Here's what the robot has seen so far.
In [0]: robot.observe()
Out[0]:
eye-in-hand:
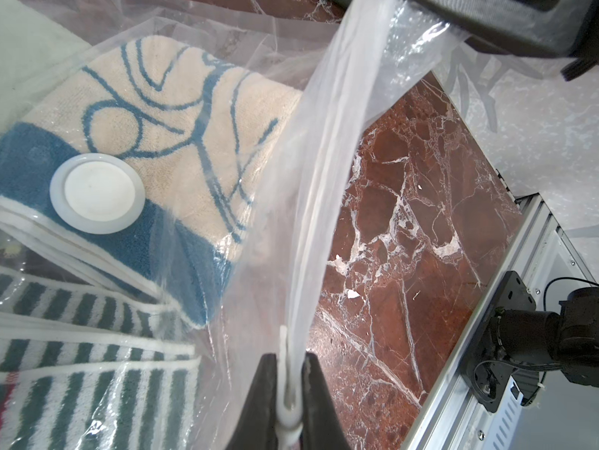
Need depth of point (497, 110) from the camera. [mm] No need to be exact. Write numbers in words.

Five hundred eight millimetres

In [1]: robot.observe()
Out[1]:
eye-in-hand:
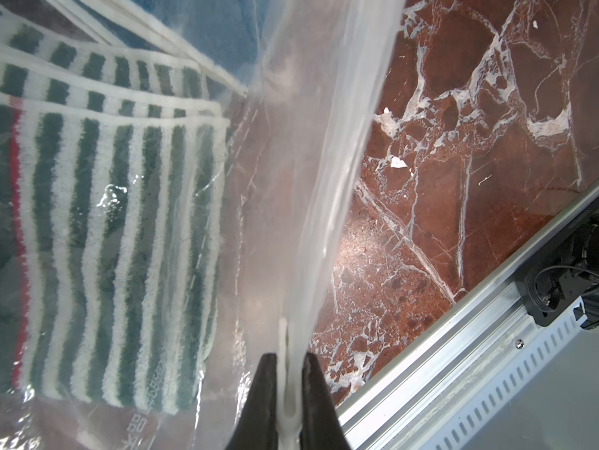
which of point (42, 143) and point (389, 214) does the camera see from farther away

Point (389, 214)

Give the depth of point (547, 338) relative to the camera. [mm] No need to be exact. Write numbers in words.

Two hundred ninety-eight millimetres

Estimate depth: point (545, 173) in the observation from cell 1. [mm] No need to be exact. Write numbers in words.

Two hundred seventy-nine millimetres

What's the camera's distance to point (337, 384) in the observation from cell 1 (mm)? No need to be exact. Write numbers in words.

Two hundred thirty-three millimetres

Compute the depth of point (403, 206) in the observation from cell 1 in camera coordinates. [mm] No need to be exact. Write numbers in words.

Two hundred thirty-four millimetres

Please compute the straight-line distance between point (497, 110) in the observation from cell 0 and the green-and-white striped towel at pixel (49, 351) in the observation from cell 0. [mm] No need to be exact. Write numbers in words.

Seven hundred nine millimetres

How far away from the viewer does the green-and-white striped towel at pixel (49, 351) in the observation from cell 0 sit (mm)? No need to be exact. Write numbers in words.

One hundred forty-four millimetres

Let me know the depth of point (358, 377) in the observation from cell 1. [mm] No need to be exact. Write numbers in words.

Two hundred thirty-eight millimetres

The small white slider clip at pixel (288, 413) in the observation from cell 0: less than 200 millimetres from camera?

Yes

